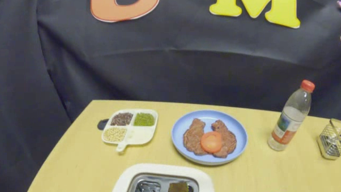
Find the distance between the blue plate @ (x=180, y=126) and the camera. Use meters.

roughly 0.477 meters

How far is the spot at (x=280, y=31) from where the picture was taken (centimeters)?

roughly 51.7 centimeters

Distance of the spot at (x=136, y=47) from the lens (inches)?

roughly 25.6 inches

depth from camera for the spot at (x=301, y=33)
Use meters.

roughly 0.488 meters

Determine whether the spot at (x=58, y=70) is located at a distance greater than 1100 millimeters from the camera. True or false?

false

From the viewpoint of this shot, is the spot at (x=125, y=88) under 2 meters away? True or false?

true

